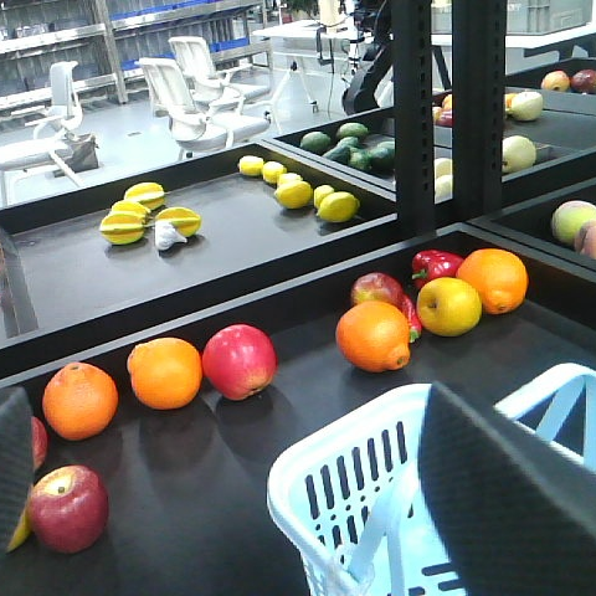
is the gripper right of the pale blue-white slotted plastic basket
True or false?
false

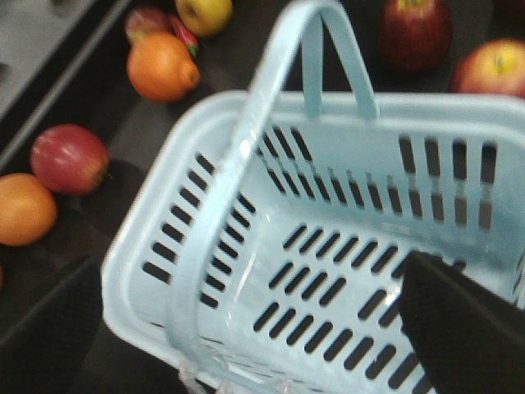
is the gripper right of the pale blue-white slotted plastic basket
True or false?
false

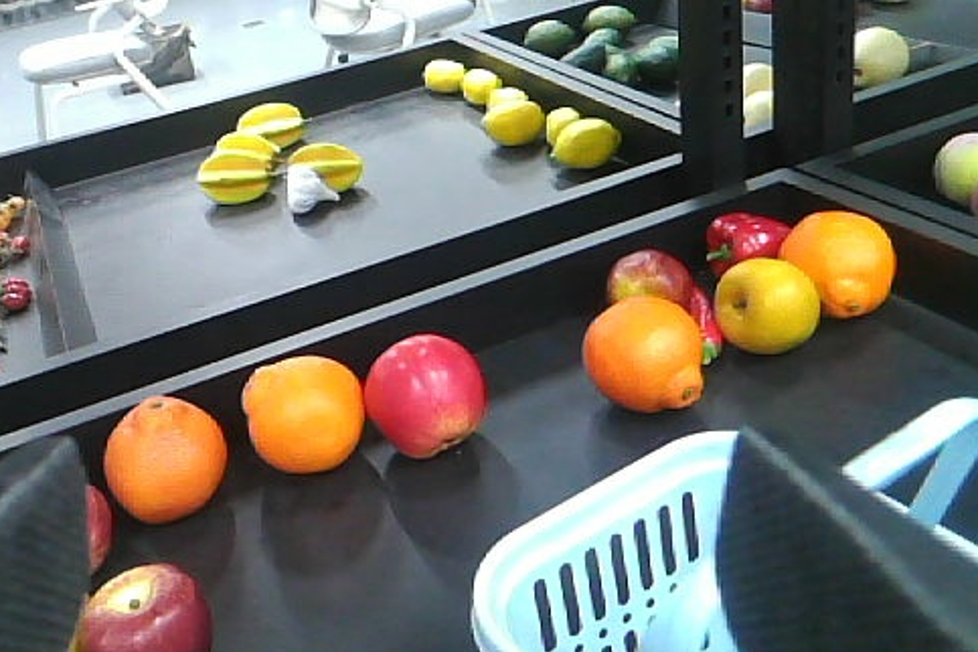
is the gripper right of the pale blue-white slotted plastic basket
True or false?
false

